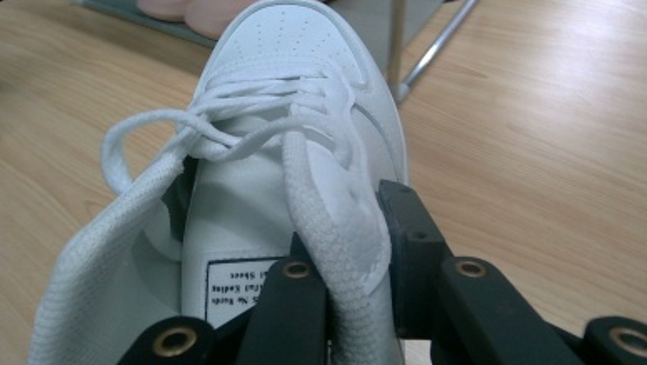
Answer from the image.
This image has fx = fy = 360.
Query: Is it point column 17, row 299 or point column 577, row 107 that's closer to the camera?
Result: The nearer one is point column 17, row 299.
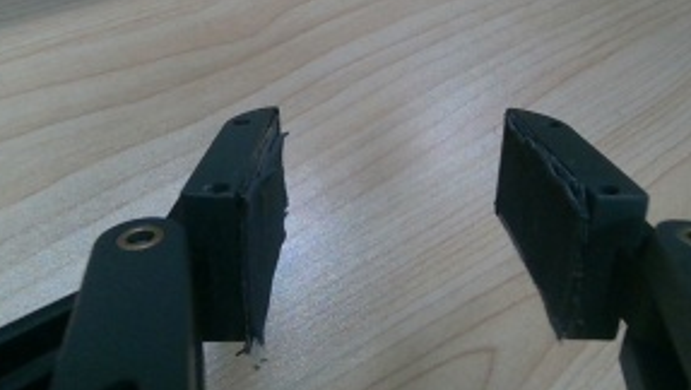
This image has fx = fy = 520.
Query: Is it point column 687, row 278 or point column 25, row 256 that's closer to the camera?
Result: The nearer one is point column 687, row 278.
